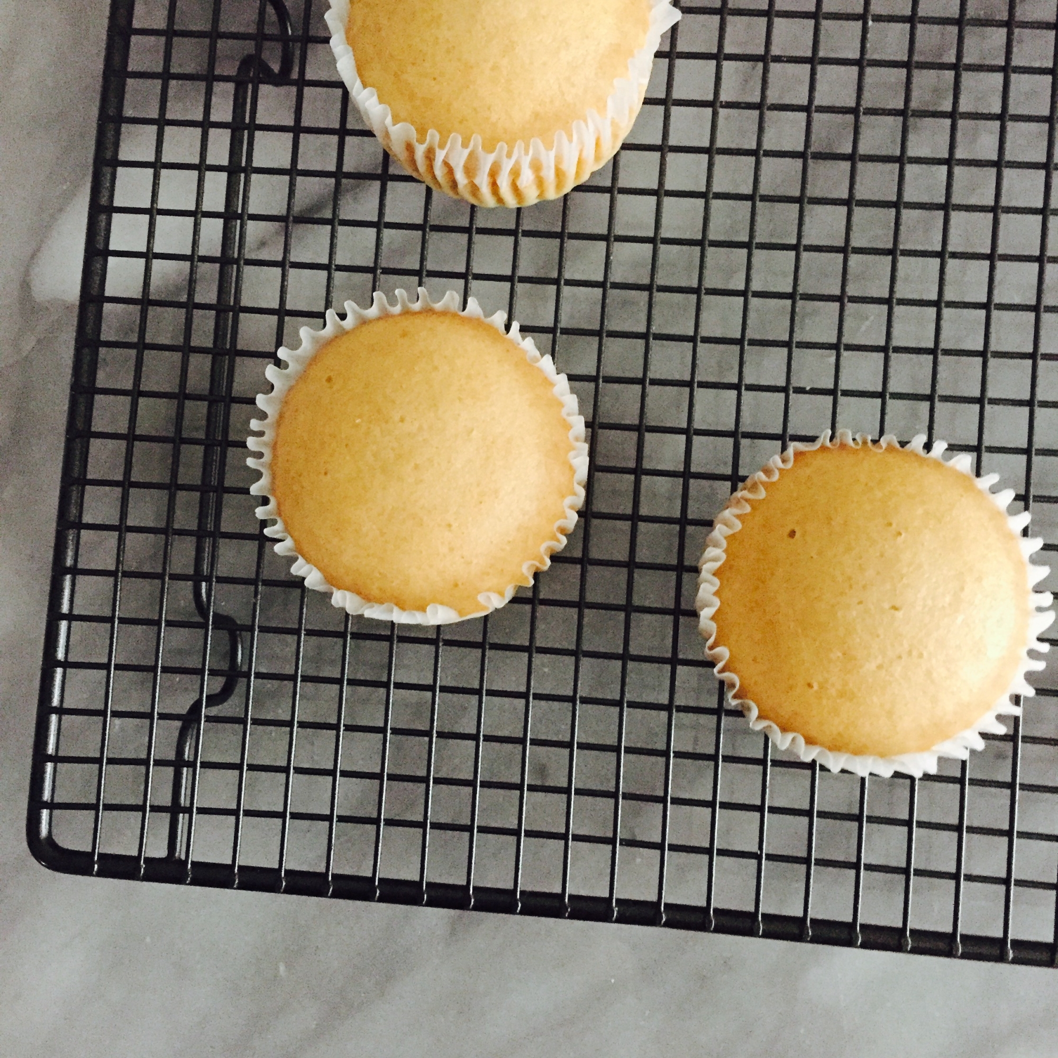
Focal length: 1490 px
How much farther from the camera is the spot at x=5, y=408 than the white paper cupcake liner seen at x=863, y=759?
0.082 meters.
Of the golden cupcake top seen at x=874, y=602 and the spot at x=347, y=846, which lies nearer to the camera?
The golden cupcake top seen at x=874, y=602.
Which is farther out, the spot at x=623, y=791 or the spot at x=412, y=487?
The spot at x=623, y=791.
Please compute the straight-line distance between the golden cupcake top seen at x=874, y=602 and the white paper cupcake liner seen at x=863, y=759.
0.034 meters.
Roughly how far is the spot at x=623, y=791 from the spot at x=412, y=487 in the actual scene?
0.102 meters.
